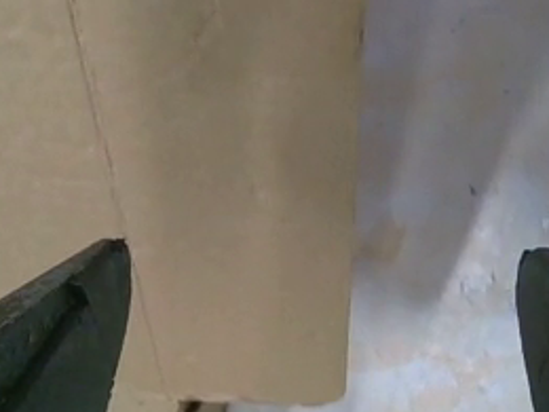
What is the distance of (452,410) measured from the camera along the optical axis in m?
0.293

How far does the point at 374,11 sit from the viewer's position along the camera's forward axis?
11.08 inches

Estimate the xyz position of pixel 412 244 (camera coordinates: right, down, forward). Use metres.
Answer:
(0.049, 0.013, 0.290)

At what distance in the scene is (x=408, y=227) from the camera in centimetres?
29.0

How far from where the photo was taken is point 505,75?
0.265 metres

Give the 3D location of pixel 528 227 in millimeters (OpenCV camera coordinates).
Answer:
(84, 7, 270)

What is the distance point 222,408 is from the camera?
1.101 ft

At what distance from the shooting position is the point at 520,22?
0.260m

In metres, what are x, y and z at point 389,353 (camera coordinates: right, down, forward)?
(0.042, 0.053, 0.301)

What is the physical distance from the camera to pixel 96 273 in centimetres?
13.2

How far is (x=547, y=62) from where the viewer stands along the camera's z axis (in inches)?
10.16

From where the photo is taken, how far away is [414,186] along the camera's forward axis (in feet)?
0.937
